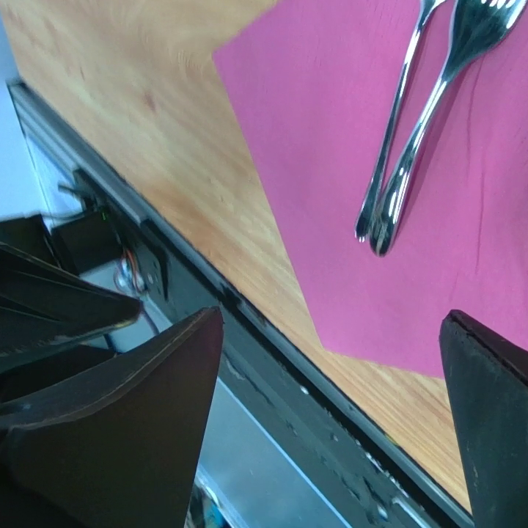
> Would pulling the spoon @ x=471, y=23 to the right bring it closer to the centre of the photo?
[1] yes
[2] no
[2]
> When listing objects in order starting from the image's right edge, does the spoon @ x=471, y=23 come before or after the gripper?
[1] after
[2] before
[2]
